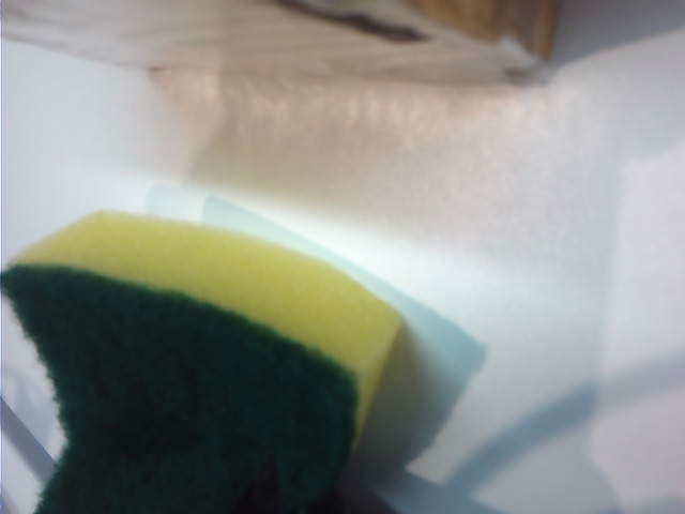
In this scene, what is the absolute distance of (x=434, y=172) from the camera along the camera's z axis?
7.1 centimetres

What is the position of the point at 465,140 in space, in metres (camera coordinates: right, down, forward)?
(0.016, -0.016, 0.067)

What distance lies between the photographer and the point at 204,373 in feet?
0.272

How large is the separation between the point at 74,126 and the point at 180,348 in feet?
0.286

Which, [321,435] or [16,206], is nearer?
[321,435]

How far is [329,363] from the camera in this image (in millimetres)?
76

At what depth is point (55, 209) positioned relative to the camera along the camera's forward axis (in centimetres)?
15.2

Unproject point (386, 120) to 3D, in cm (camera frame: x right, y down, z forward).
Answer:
(0.6, -2.1, 7.4)

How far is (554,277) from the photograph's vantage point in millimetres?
63

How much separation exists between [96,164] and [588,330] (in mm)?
125

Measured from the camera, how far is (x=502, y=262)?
67 millimetres

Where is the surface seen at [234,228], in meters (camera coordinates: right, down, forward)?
(-0.024, -0.006, 0.101)

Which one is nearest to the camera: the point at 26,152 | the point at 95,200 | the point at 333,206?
the point at 333,206

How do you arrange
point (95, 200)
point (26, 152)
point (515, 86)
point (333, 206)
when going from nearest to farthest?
point (515, 86) → point (333, 206) → point (95, 200) → point (26, 152)

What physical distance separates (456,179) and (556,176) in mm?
13

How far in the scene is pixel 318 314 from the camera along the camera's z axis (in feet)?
0.265

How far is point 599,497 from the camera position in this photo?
65mm

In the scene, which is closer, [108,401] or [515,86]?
[515,86]

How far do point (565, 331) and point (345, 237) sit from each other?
0.122 feet

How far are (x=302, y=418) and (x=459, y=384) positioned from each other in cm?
2.6

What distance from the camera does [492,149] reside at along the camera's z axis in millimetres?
65

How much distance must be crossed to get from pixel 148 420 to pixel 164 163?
57mm
